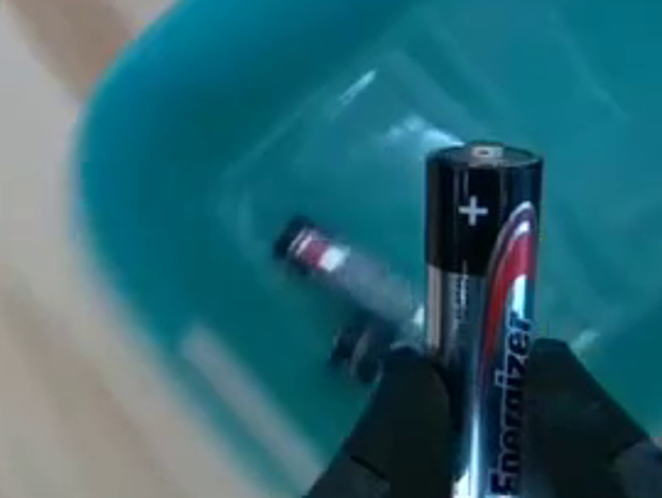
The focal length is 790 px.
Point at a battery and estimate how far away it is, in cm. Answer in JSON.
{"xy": [484, 175], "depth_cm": 9.3}
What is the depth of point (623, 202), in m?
0.23
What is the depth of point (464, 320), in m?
0.10
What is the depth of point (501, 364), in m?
0.10
